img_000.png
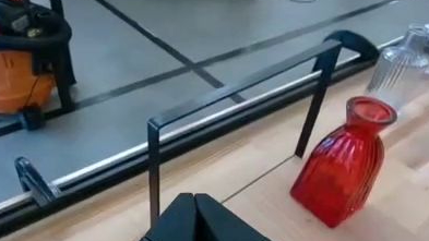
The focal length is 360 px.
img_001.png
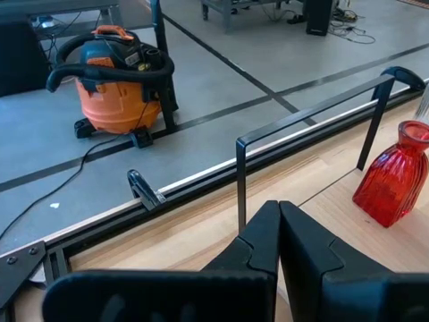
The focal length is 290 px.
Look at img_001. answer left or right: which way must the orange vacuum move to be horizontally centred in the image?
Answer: right
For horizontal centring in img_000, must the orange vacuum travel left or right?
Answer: right
